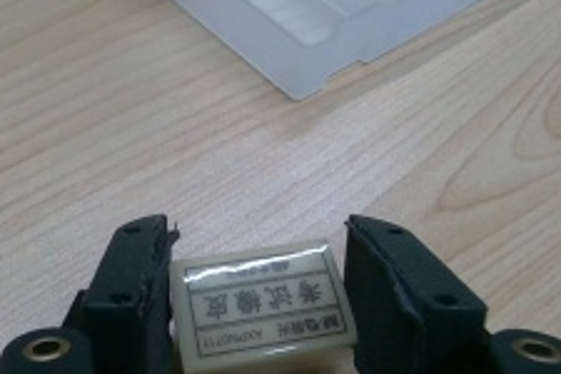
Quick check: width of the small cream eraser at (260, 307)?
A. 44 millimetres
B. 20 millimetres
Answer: B.
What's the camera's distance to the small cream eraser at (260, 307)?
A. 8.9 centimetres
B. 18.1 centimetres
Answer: A.
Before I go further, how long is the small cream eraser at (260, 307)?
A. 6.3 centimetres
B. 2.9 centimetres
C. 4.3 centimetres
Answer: B.
